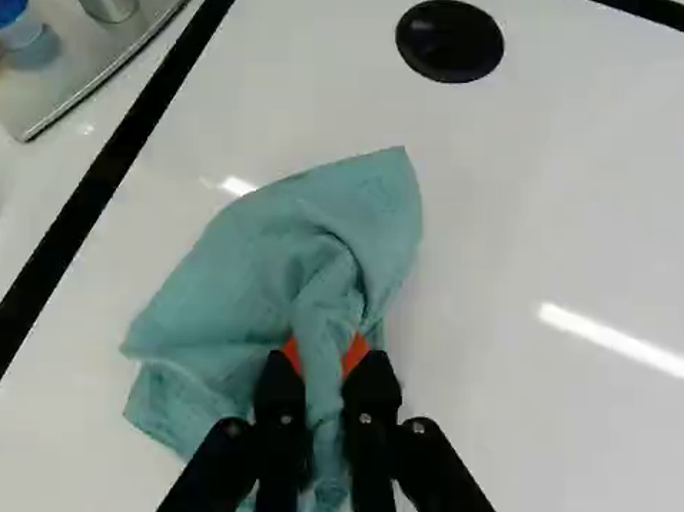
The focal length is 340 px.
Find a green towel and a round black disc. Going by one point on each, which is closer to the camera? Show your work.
Green towel: pixel (305, 259), depth ≈ 16.3 cm
Round black disc: pixel (448, 40), depth ≈ 28.0 cm
Depths: 16.3 < 28.0
Answer: green towel
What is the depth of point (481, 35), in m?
0.281
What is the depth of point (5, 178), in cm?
31.2
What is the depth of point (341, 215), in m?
0.168
